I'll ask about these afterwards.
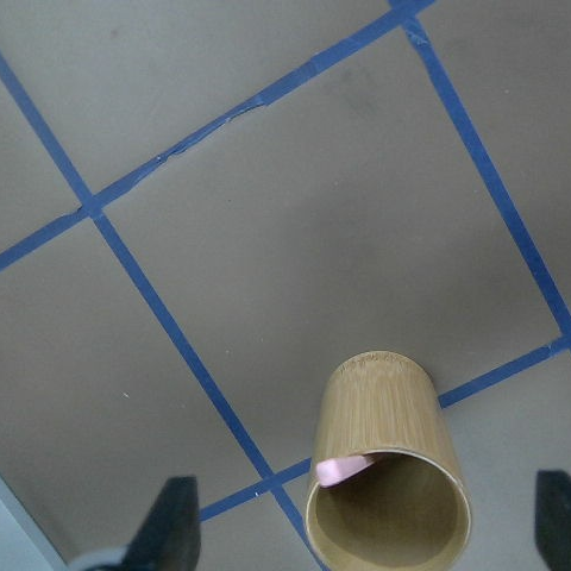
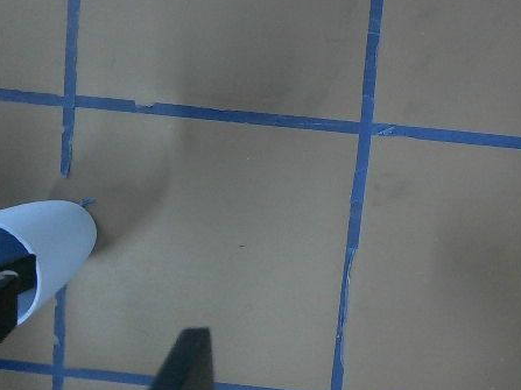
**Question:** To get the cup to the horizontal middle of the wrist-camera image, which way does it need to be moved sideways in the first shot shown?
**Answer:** Left

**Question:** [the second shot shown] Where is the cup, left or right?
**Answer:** Left

